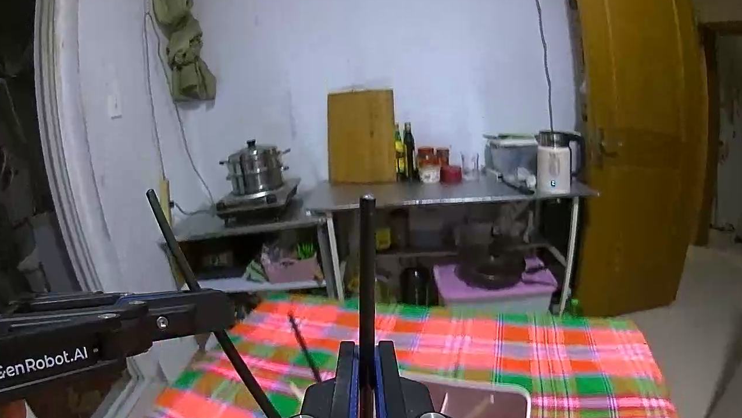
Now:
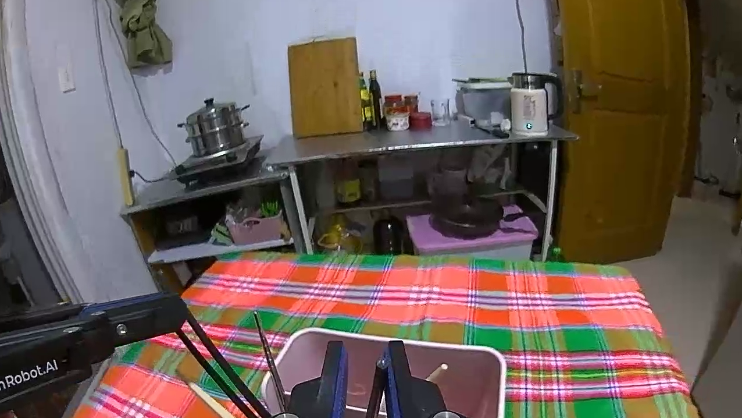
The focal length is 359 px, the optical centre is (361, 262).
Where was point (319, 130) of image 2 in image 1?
[354, 178]
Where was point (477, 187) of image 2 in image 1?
[502, 240]
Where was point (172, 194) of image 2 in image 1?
[210, 228]
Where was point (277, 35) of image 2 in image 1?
[317, 81]
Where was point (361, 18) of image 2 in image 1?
[394, 69]
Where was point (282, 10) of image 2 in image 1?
[324, 57]
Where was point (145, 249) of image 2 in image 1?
[180, 279]
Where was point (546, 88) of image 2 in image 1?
[571, 146]
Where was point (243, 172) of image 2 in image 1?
[282, 215]
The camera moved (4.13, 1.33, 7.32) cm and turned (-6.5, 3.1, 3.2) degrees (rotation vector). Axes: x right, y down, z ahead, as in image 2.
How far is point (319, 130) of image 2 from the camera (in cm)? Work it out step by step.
Match in image 1: (354, 178)
Lens distortion: too large to triangulate
Depth by eye ≈ 154.8 cm
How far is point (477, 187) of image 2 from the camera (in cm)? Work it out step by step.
Match in image 1: (502, 240)
Lens distortion: too large to triangulate
Depth by eye ≈ 155.4 cm
